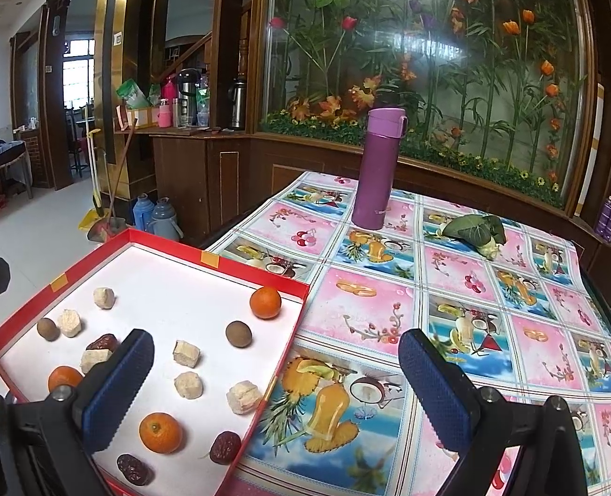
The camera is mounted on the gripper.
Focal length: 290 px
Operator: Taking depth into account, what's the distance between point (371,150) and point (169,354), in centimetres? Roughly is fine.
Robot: 43
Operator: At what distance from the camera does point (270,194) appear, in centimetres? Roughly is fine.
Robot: 161
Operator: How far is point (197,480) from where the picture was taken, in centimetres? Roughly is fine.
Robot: 15
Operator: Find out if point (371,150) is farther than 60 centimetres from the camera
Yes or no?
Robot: No.
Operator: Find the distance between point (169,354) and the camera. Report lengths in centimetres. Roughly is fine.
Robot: 23
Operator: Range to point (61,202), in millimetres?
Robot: 2257
